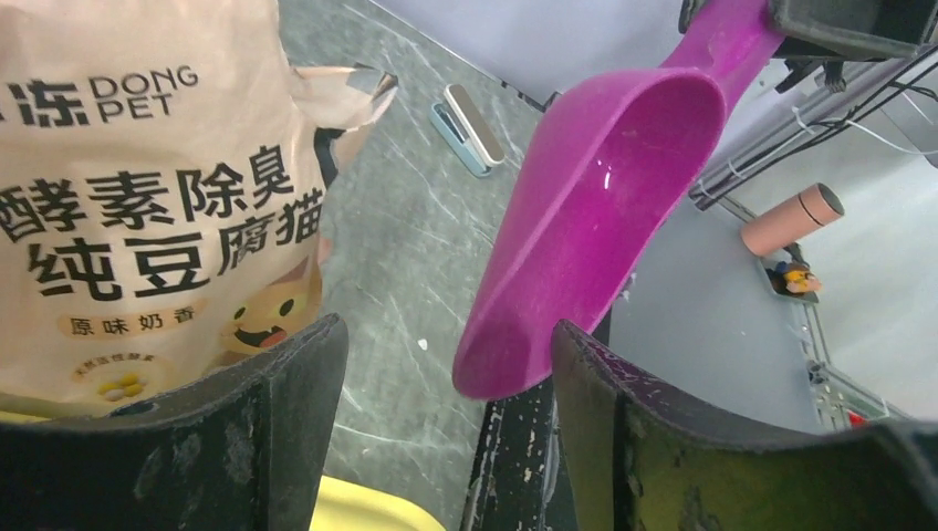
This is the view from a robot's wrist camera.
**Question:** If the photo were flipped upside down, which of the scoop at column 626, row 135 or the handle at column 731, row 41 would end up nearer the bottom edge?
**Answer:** the handle

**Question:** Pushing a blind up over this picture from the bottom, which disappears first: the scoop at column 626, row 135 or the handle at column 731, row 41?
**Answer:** the scoop

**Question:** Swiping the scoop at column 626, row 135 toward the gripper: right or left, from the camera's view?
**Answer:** left

